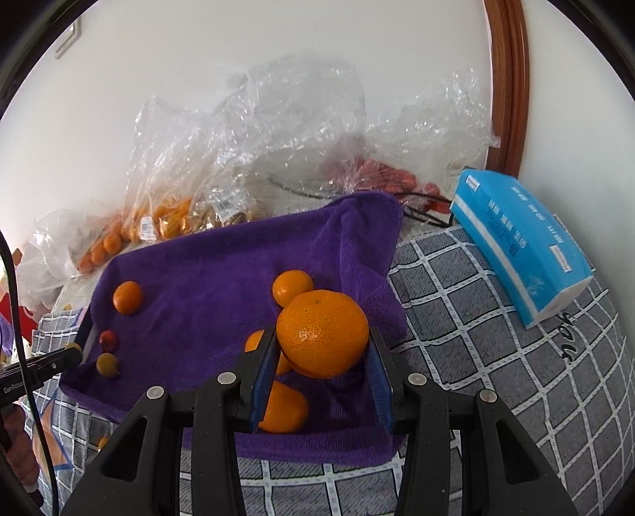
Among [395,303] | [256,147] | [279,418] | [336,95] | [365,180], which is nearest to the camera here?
[279,418]

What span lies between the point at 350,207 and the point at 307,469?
0.223 meters

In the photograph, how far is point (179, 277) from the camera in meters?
0.252

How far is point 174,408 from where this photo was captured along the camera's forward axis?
0.061m

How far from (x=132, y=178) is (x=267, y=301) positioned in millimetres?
315

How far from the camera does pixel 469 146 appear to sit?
27.8 centimetres

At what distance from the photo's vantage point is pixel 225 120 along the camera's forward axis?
267 mm

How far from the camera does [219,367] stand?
17.1cm

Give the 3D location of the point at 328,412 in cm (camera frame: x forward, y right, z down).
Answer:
(13.5, 0.4, 9.0)

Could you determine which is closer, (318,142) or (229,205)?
(318,142)

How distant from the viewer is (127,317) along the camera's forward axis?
21.9 centimetres

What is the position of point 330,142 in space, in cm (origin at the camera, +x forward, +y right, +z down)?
(21.7, 0.8, -12.5)

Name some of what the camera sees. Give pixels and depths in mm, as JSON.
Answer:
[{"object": "mandarins", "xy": [284, 407], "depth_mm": 119}, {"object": "small glossy orange mandarin", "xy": [322, 333], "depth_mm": 101}]

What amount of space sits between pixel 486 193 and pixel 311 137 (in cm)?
17.5

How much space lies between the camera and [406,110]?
0.299 metres

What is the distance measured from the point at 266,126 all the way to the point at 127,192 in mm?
274

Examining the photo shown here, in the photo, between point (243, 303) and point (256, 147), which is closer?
point (243, 303)

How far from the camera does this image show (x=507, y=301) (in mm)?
162
